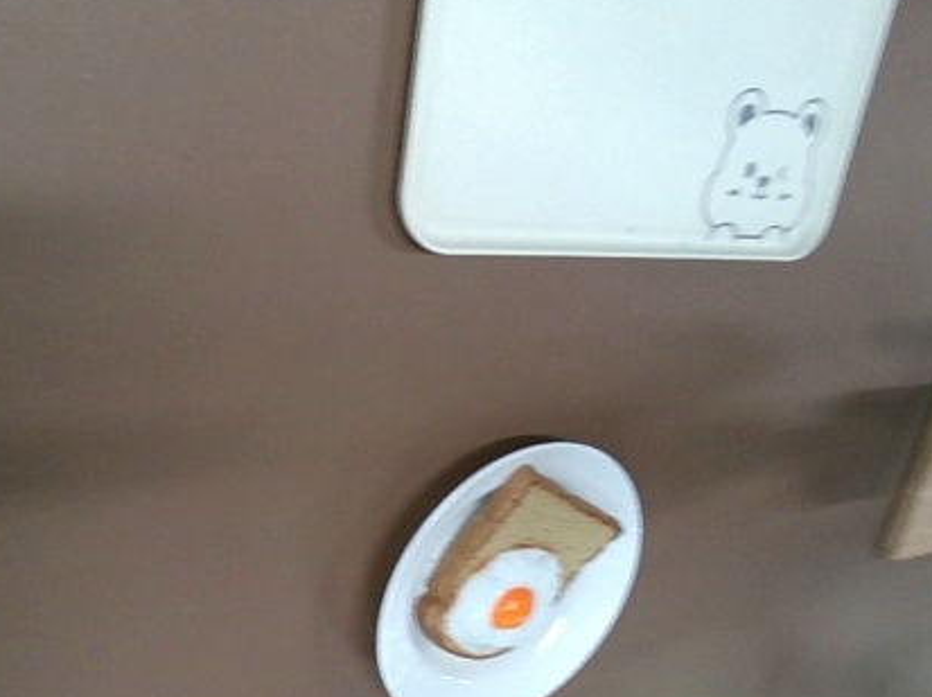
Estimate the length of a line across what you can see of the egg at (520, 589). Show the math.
Real size ≈ 8.8 cm
Opposite edges: (463, 647), (554, 556)
Size in the image = √((554 − 463)² + (647 − 556)²) = 129 px
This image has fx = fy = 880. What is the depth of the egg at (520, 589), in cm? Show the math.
Distance = focal length × real size ÷ size in the image = 880 × 8.8 ÷ 129 = 60.0 cm
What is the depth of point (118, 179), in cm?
40.0
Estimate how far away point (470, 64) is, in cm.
46.4
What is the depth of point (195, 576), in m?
0.505
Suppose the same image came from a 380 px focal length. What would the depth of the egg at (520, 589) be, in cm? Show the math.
Distance = focal length × real size ÷ size in the image = 380 × 8.8 ÷ 129 = 25.9 cm
